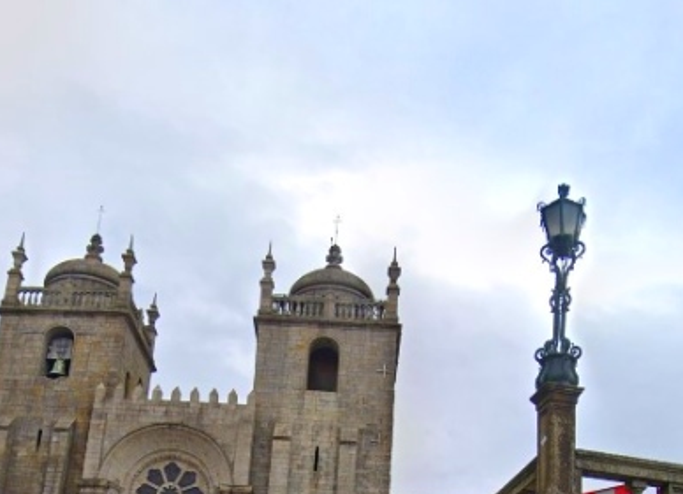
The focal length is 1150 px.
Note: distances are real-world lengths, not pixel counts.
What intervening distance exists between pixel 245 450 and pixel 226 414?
1512 mm

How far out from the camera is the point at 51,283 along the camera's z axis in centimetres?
4238

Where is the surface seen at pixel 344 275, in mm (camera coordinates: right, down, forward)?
(45, 1052, 43053)

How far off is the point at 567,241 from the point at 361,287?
3364 cm

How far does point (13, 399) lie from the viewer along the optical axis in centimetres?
3900

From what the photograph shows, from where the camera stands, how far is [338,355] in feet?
133

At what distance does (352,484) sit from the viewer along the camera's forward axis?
3715 cm

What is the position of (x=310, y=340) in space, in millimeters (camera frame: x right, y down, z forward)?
(-1111, 3260, 40350)

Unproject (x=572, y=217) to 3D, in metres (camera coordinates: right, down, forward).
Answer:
(1.77, -0.23, 9.29)

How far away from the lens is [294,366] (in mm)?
39702

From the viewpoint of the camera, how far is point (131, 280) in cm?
4210

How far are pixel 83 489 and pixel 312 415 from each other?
26.0 feet

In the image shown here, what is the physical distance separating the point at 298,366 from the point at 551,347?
101 ft

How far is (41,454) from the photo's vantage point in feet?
125

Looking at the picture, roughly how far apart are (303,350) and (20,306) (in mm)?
10436

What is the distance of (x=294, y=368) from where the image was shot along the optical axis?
39.6 metres

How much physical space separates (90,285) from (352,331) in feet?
32.5

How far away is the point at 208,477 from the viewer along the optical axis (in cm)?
3749
